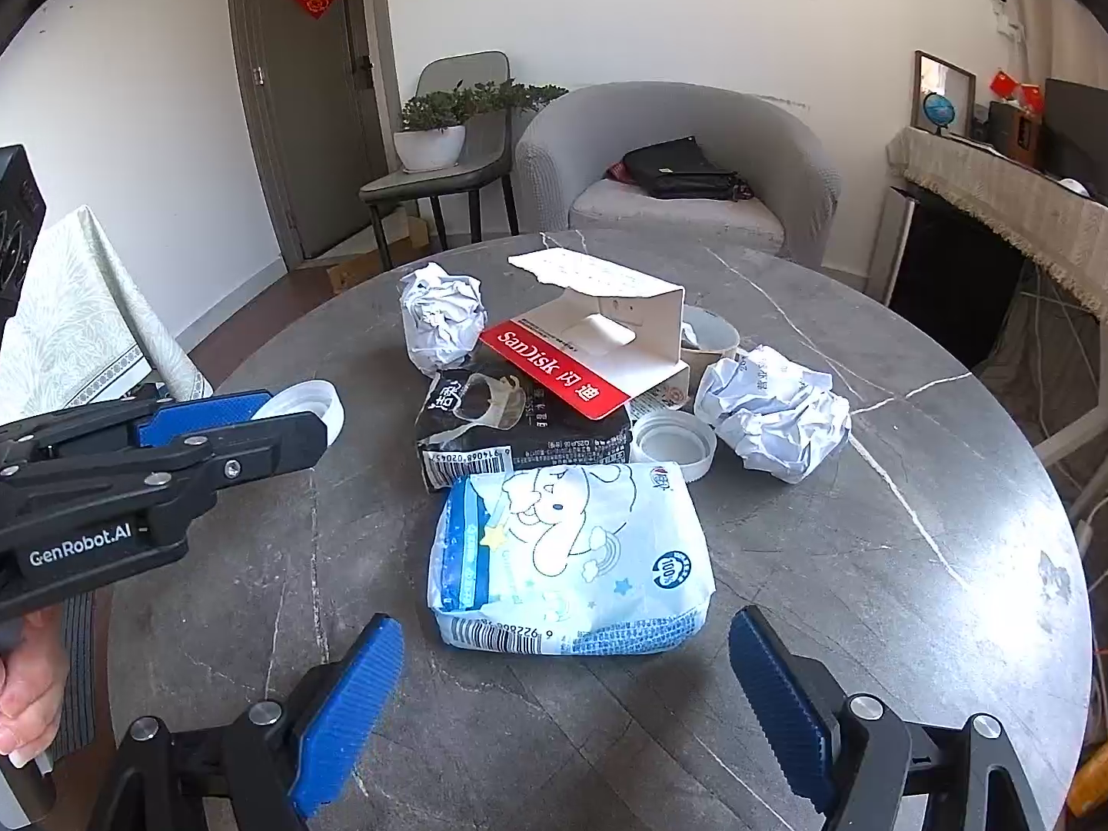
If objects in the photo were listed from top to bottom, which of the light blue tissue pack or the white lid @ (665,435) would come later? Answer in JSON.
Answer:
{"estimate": "the light blue tissue pack"}
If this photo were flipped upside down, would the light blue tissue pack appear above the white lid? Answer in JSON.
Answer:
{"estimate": "yes"}
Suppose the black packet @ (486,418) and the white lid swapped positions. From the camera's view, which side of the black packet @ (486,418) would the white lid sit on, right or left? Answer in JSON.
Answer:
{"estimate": "left"}
